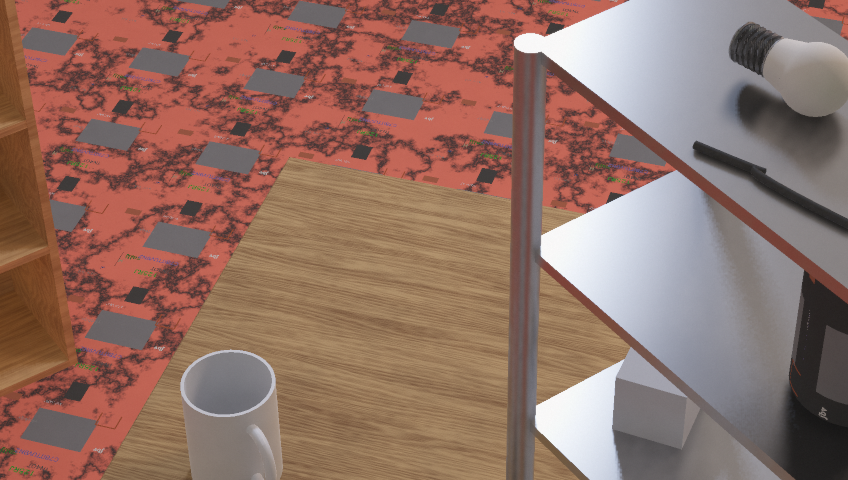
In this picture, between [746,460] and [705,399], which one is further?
[746,460]

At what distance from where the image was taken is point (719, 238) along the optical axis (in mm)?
1317

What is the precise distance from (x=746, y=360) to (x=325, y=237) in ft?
2.892

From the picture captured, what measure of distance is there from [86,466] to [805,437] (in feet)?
5.714

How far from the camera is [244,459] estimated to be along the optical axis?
175.9 centimetres

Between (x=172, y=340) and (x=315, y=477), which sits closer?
(x=315, y=477)

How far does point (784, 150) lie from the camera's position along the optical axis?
3.717ft

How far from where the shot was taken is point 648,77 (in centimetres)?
118.6

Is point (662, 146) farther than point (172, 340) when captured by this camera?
No

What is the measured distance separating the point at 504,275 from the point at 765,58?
2.883 ft

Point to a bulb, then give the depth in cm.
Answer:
(794, 68), 113.3 cm

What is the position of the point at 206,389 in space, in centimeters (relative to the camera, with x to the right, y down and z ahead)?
(-19.2, 13.2, 179.9)

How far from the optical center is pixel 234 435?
1737 mm

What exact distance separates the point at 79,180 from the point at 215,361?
151.4 cm

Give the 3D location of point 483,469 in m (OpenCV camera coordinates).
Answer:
(0.053, 0.204, 1.819)

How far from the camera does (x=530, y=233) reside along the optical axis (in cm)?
129.8

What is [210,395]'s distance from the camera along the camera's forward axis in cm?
180.6

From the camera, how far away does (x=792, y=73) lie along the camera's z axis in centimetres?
113.3
